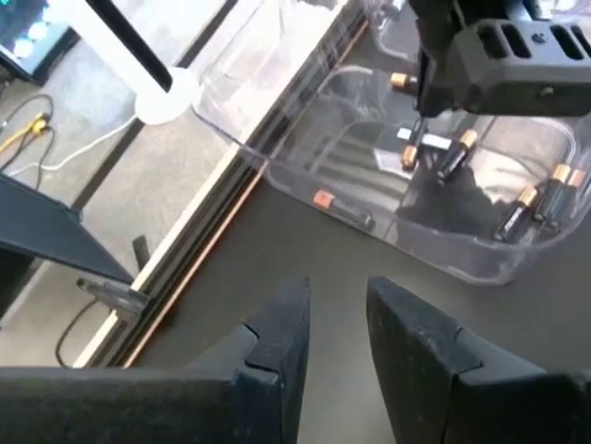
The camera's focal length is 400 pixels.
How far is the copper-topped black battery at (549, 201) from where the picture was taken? 27.7 cm.
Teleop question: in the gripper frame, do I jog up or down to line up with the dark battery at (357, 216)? Down.
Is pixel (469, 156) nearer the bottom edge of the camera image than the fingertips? No.
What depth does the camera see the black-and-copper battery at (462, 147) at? 31.4 cm.
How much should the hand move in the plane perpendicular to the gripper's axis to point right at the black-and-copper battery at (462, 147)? 11.5 cm to the right / 0.6 cm up.
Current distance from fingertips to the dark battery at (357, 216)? 20.7 cm.
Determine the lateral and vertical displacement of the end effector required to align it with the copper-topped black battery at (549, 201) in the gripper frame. 16.2 cm to the right / 2.3 cm down.
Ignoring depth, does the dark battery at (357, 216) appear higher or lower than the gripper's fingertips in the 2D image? Higher.
